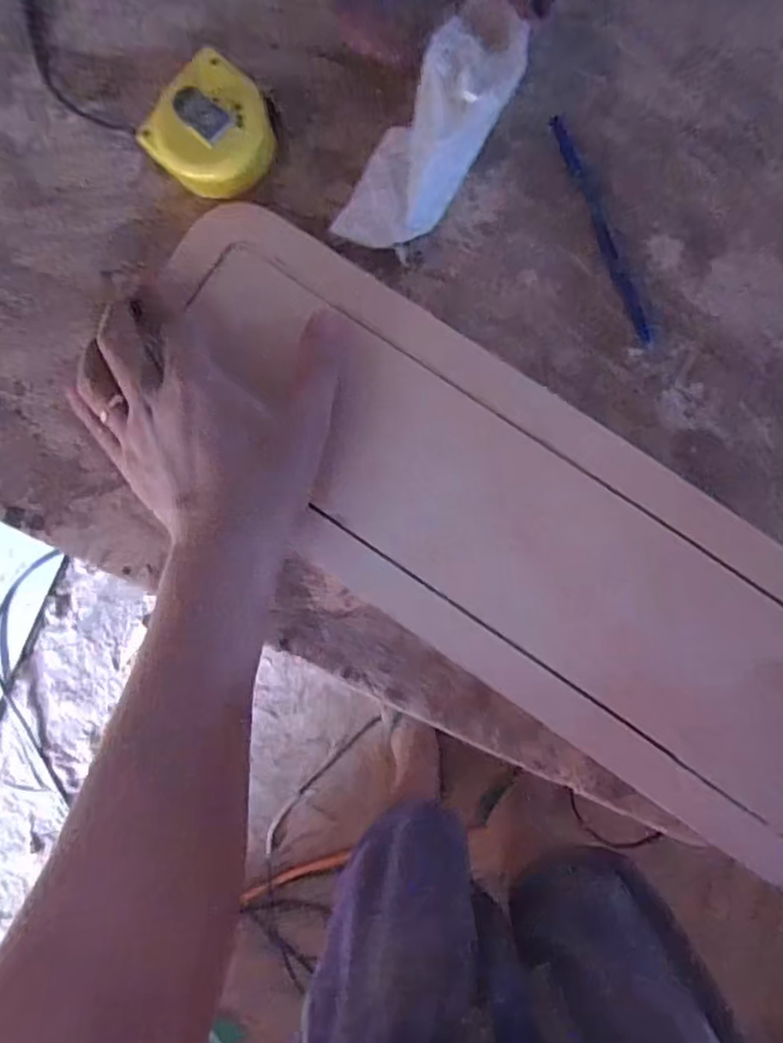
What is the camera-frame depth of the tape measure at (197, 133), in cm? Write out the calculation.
Edge pixels: (164, 88), (266, 175)
Actual span across the line of sight ≈ 7.5 cm
Span in pixels = √((266 - 164)² + (175 - 88)²) = 134 px
Focal length ≈ 670 px
Distance = focal length · actual span / span in pixels = 670 · 7.5 / 134 = 37.5 cm
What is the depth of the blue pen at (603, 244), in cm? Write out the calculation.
Edge pixels: (557, 114), (647, 346)
Actual span across the line of sight ≈ 13.9 cm
Span in pixels = √((647 - 557)² + (346 - 114)²) = 249 px
Distance = focal length · actual span / span in pixels = 670 · 13.9 / 249 = 37.4 cm
